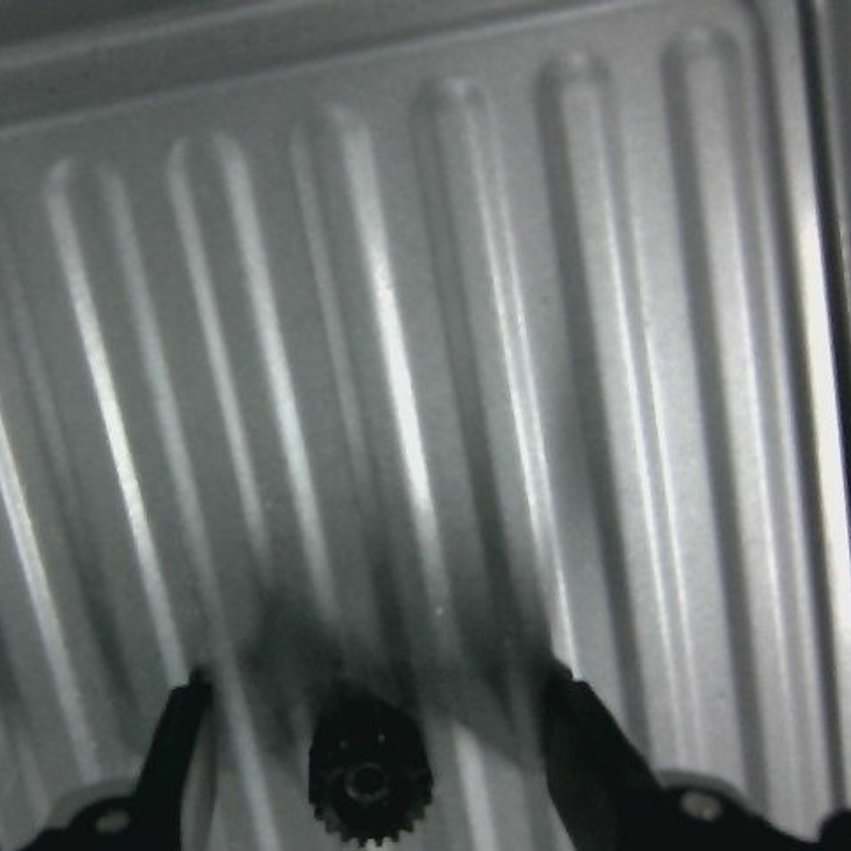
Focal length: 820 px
Input: Do I correct left or right to get aligned with the ribbed metal tray at (x=288, y=346)?
Output: left
Input: what in-plane offset gets the end effector aligned with the small black bearing gear at (x=371, y=775) in the wrist cam view
Output: 0.3 centimeters left; 0.0 centimeters down
